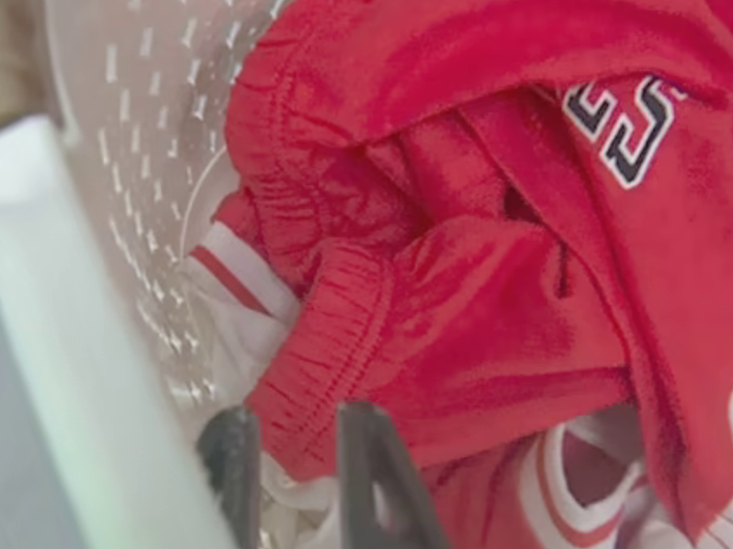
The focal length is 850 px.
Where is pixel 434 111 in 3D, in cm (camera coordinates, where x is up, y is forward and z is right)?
(3.3, 17.9, 1.3)

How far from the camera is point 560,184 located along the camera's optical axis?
6.90 inches

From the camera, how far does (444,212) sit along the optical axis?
0.182 metres

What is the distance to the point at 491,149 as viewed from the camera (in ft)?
0.580

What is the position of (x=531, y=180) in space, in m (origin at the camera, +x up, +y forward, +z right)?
(0.018, 0.175, 0.032)

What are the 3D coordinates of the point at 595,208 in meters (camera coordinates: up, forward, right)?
(0.013, 0.173, 0.045)

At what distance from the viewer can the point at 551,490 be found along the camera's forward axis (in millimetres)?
166

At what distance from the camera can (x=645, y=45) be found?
174 millimetres

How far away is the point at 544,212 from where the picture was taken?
173 millimetres

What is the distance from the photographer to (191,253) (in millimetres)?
196

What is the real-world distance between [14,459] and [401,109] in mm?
143

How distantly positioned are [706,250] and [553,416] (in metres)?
0.043

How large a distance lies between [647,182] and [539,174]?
2.0 centimetres

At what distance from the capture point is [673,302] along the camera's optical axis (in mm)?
167

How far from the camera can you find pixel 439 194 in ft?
0.595

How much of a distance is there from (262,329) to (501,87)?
7.3 centimetres

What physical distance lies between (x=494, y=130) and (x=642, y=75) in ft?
0.099
